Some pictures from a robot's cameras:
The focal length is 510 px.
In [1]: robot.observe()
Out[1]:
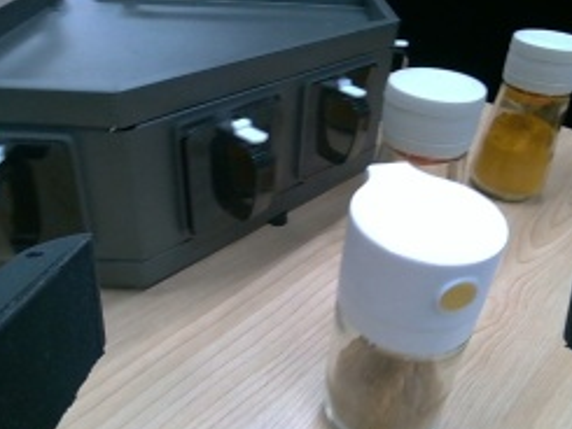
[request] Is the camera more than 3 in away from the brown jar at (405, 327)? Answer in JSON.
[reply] {"estimate": true}
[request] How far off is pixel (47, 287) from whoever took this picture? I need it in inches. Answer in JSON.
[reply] {"estimate_in": 3.0}
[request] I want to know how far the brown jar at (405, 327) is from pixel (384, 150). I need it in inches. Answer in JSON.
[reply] {"estimate_in": 5.5}
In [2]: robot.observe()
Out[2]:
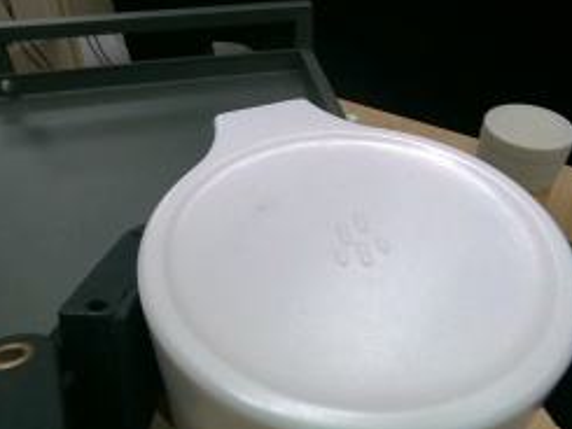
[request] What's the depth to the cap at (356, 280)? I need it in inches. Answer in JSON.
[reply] {"estimate_in": 2.9}
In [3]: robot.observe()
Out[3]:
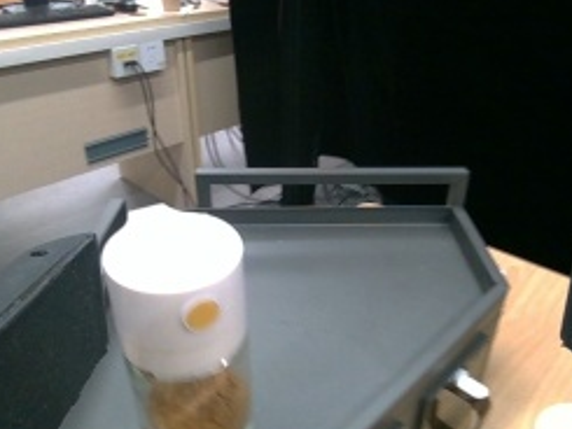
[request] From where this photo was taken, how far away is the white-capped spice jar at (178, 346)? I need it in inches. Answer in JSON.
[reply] {"estimate_in": 7.7}
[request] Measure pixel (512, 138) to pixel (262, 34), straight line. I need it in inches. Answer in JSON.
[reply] {"estimate_in": 30.4}
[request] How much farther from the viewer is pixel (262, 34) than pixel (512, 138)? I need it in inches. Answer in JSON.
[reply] {"estimate_in": 16.4}
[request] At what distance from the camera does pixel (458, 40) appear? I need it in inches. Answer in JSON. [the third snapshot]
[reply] {"estimate_in": 43.5}
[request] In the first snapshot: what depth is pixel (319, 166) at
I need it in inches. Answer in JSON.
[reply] {"estimate_in": 16.6}
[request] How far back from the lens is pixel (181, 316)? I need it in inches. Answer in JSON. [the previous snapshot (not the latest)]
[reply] {"estimate_in": 2.6}
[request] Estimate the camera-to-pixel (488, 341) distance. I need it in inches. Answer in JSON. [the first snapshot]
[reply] {"estimate_in": 12.5}
